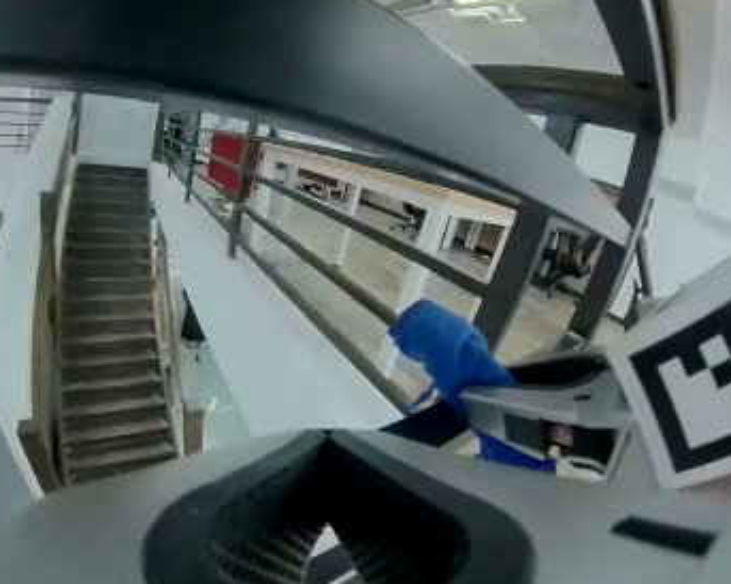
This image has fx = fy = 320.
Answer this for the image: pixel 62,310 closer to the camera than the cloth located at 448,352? no
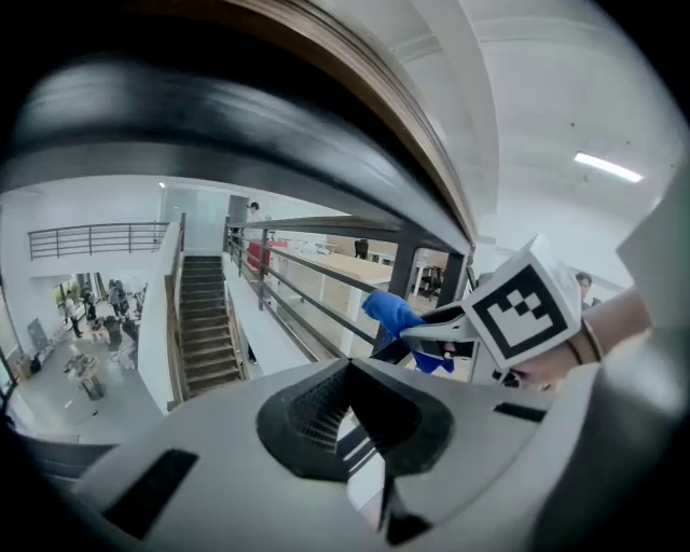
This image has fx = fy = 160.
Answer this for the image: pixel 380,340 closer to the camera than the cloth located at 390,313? no
